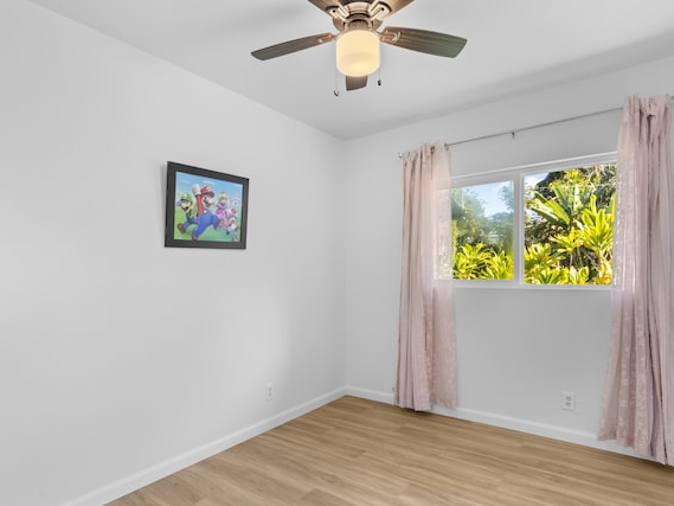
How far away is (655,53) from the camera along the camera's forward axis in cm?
234

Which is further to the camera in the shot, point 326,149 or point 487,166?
point 326,149

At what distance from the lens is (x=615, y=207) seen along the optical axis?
2.49m

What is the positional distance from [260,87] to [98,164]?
3.96ft

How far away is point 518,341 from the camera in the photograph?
2.93 meters

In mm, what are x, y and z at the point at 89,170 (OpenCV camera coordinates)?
(-1313, -441, 2154)

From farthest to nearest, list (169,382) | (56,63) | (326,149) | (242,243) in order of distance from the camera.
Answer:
(326,149) → (242,243) → (169,382) → (56,63)

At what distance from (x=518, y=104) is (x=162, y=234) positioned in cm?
270

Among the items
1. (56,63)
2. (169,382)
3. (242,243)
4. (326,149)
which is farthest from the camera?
(326,149)

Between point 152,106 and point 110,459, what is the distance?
2.02 m

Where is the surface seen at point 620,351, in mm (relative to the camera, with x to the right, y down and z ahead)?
(1803, 626, 2437)

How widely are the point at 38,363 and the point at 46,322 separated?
19 centimetres

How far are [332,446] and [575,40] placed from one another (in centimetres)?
297

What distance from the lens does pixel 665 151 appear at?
2314 mm

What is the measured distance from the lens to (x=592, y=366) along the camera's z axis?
2.60 meters

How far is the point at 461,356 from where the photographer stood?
10.5ft

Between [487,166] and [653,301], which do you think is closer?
[653,301]

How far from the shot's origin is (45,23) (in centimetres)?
200

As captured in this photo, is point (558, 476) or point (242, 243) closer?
point (558, 476)

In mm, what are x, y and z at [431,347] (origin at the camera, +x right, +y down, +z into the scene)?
(797, 794, 3274)

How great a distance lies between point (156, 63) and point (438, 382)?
3.07 m

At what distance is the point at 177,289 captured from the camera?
254cm

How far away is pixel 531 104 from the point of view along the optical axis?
2897mm
